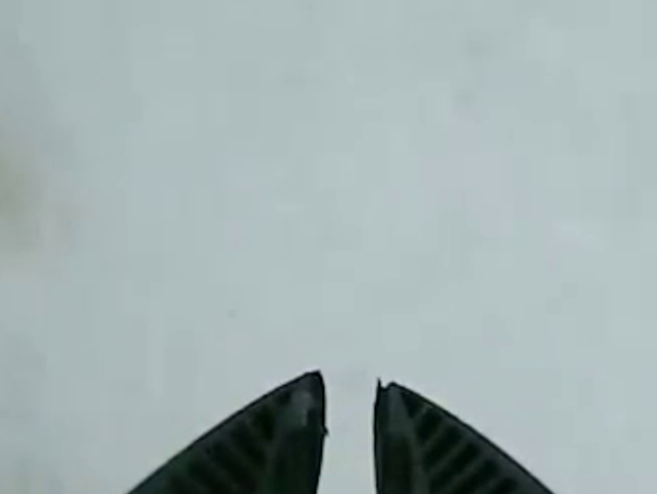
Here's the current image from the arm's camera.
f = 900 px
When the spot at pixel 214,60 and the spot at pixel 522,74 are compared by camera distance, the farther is the spot at pixel 522,74.
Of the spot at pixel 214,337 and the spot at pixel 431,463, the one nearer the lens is the spot at pixel 431,463.
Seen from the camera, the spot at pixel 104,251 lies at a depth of 0.17 m.
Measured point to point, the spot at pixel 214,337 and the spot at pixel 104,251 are 0.03 m apart.
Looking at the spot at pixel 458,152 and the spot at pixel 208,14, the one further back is the spot at pixel 458,152.
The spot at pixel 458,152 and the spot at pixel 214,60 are 0.06 m apart.
